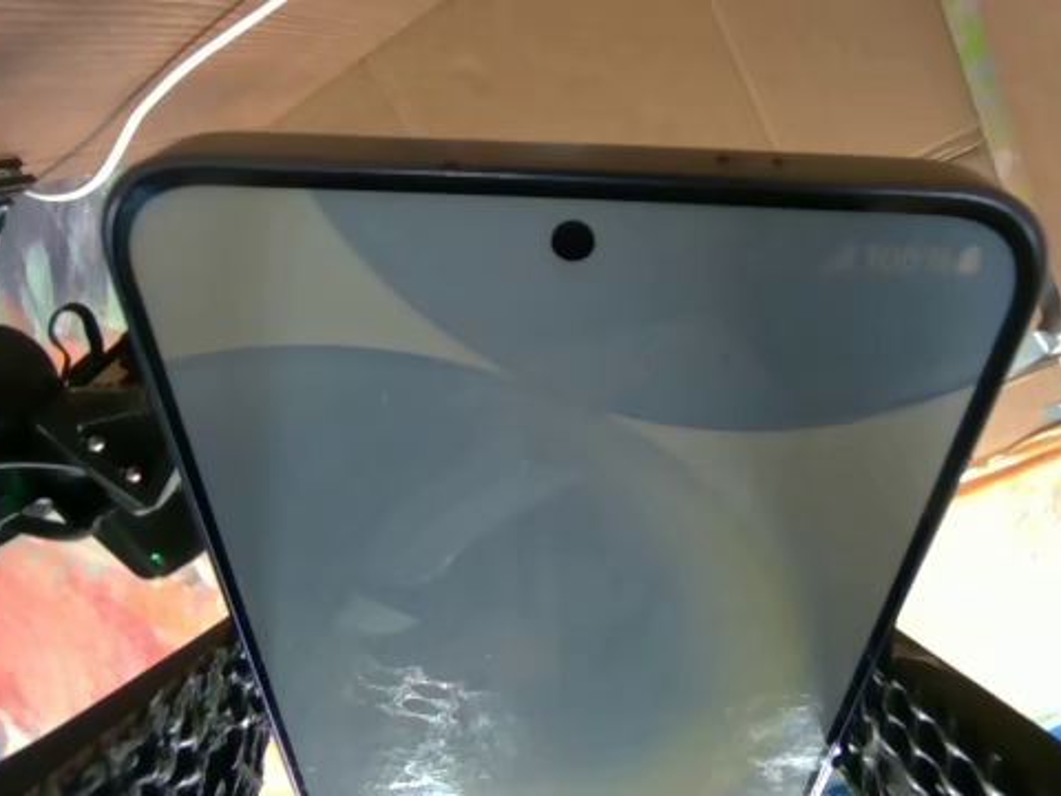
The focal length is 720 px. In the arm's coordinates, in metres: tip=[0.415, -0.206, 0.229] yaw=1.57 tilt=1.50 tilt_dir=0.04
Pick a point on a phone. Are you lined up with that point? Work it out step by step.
Phone: pixel (578, 385)
Where the gripper would land, going straight down: (565, 653)
Error right in the image ~ 0.023 m
Error up in the image ~ 0.015 m
Image right, in the arm's axes = (cos(yaw), sin(yaw)) = (cos(1.57), sin(1.57)) = (0.001, 1.000)
Image up, in the arm's axes = (-sin(yaw), cos(yaw)) = (-1.000, 0.001)
Move = error right * image right + error up * image up = 0.023 * (0.001, 1.000) + 0.015 * (-1.000, 0.001) = (-0.015, 0.023) m
Goal = tip + move = (0.415, -0.206) + (-0.015, 0.023) = (0.400, -0.183) m
Length of the move = sqrt((-0.015)**2 + 0.023**2) = 0.027 m
Lined up (within 0.02 m)? 0.027 >= 0.02, so no
